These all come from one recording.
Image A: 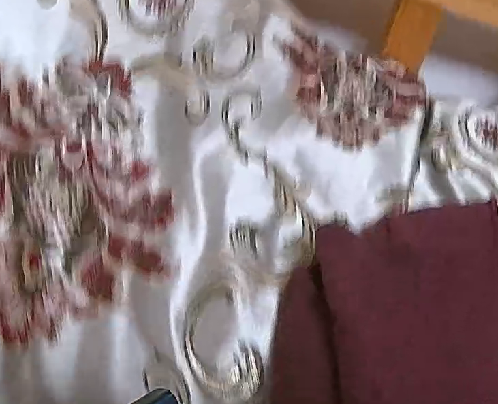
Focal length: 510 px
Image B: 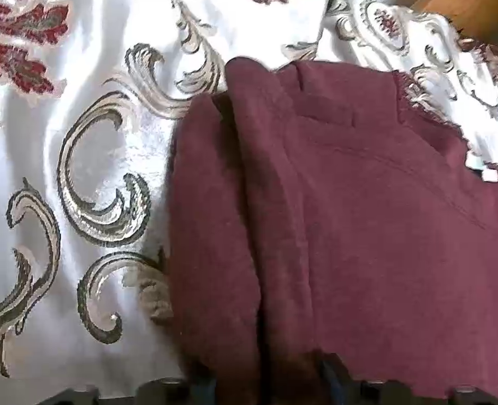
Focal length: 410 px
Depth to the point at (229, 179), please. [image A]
359 mm.

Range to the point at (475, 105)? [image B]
Depth: 378 mm.

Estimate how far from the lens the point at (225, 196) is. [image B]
168 mm.

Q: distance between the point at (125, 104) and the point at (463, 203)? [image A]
Just about 249 mm.

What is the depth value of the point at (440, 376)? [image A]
It's roughly 267 mm from the lens.

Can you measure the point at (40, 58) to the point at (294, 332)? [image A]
Looks like 236 mm.

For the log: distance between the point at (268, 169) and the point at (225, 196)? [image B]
Roughly 22 mm.

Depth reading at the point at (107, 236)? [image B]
Its depth is about 169 mm.

